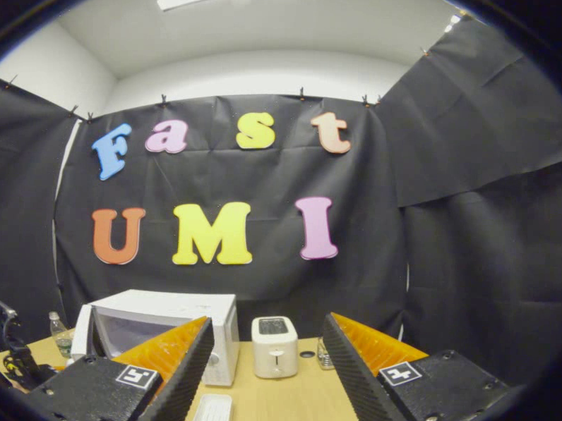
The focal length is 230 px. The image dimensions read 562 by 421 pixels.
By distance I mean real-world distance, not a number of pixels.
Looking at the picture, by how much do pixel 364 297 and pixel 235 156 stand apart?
3.368ft

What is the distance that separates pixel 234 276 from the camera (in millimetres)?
966

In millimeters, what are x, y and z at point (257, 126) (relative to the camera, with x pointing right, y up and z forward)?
(-119, 525, 1164)

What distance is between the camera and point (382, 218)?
1078 millimetres

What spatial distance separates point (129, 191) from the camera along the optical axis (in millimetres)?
966

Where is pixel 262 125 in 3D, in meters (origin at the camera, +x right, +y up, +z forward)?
(-0.089, 0.531, 1.169)

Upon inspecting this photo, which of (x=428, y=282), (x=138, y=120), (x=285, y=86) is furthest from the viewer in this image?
(x=285, y=86)

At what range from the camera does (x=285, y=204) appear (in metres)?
1.073

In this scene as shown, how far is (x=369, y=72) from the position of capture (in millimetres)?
1585

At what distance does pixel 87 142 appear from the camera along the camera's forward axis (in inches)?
37.74

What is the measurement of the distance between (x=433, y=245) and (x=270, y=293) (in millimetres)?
792

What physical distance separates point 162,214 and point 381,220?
1.079 meters

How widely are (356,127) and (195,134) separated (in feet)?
2.960

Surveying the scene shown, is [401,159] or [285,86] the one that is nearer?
[401,159]

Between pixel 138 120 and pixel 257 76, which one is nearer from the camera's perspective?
pixel 138 120

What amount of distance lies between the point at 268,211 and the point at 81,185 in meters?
1.080

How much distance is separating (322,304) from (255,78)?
5.639ft

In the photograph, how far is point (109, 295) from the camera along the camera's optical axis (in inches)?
31.86

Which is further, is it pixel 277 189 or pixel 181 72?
pixel 181 72

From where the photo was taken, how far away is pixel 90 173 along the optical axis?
937 millimetres

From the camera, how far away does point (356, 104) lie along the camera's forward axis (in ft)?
4.151

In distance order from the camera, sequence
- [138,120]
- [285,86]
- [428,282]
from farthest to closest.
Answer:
[285,86], [138,120], [428,282]

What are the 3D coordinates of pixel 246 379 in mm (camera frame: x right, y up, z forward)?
(-88, -568, 494)
